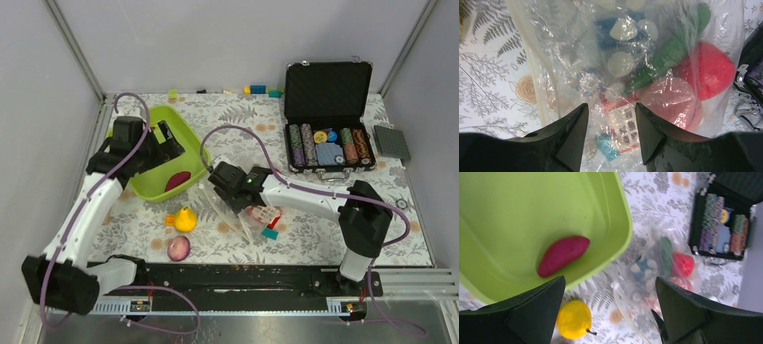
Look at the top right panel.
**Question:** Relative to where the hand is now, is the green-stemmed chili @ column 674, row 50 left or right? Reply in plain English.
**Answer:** To center on the green-stemmed chili @ column 674, row 50, the arm must translate right.

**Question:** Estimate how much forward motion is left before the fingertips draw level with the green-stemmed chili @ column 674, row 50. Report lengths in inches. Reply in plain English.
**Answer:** The forward distance from the fingertips along the approach axis to the green-stemmed chili @ column 674, row 50 is 2.5 in.

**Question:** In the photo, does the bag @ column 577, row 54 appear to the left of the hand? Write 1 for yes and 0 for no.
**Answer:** 1

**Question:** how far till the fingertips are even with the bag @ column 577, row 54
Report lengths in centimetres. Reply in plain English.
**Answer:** Along where the gripper points, the separation between its tips and the bag @ column 577, row 54 is 8.1 cm.

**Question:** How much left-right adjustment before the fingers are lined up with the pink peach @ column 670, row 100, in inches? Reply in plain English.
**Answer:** The sideways correction needed to align the end effector with the pink peach @ column 670, row 100 is 2.5 in right.

